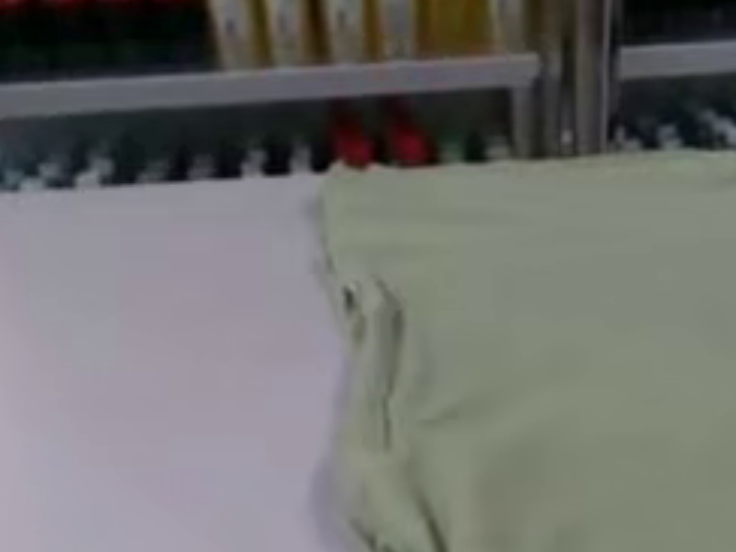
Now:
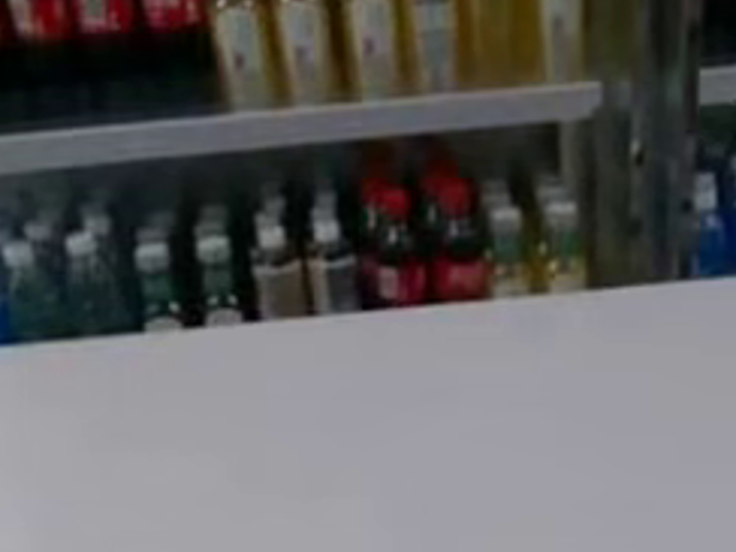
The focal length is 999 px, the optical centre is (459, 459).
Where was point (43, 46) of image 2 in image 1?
[62, 8]
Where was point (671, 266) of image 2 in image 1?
hidden
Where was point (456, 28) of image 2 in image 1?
[417, 5]
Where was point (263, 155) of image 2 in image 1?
[249, 111]
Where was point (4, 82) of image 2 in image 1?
[28, 39]
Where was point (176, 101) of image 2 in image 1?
[175, 60]
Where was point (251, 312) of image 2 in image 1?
hidden
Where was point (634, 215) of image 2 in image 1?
hidden
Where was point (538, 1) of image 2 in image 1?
out of view
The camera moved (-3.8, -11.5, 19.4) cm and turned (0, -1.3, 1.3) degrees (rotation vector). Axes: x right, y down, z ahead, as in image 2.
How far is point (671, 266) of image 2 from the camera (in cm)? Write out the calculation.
Same point in image 1: hidden, so can't triangulate
Depth: about 120.2 cm
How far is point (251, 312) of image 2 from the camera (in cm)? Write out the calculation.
Same point in image 1: hidden, so can't triangulate
Depth: about 128.1 cm
